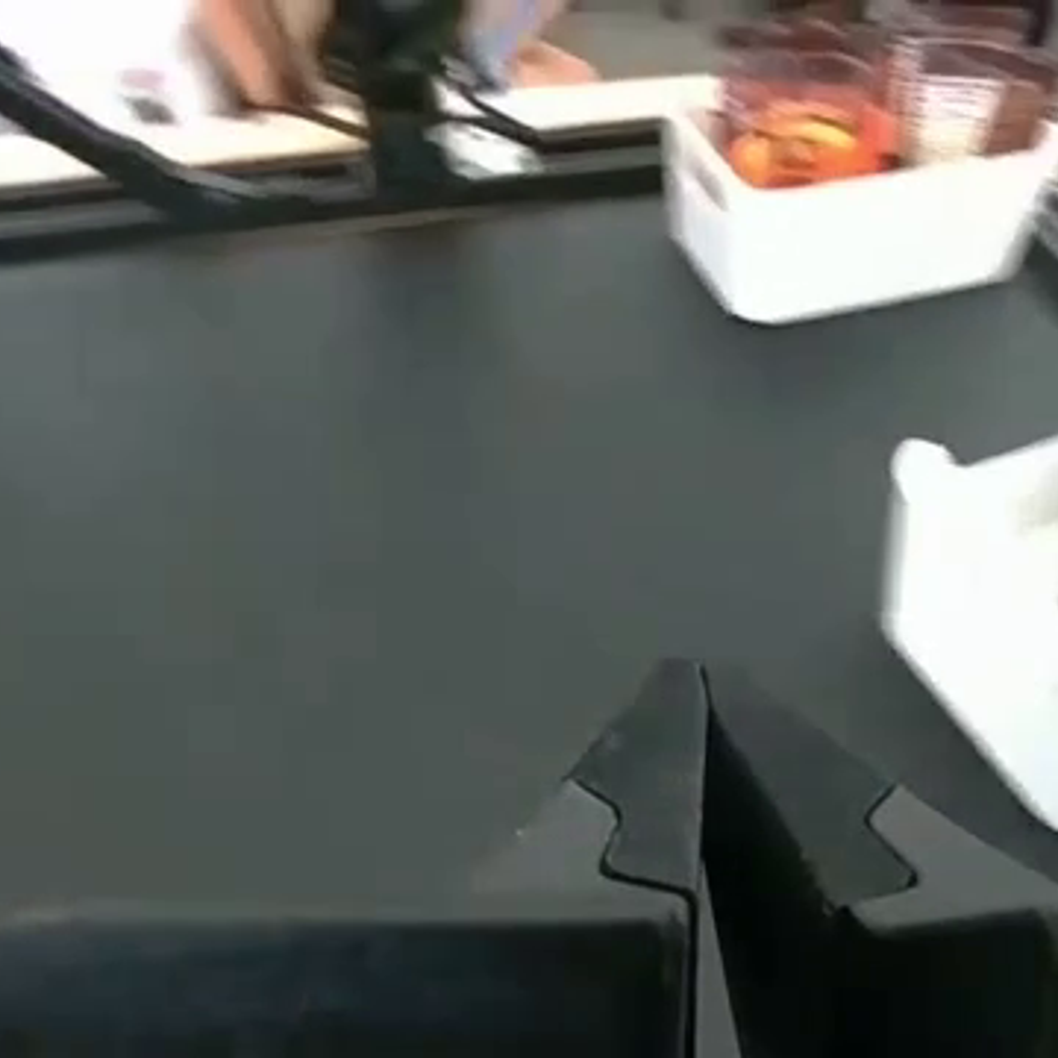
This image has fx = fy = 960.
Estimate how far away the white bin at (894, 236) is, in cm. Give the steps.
Physical size ≈ 21.0 cm
Edges: (670, 213), (1031, 230)
Size in pixels = √((1031 - 670)² + (230 - 213)²) = 361 px
Distance = focal length × physical size / size in pixels = 960 × 21.0 / 361 = 55.8 cm
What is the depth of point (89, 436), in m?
0.47
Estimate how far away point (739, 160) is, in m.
0.51
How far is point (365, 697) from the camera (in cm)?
36.5
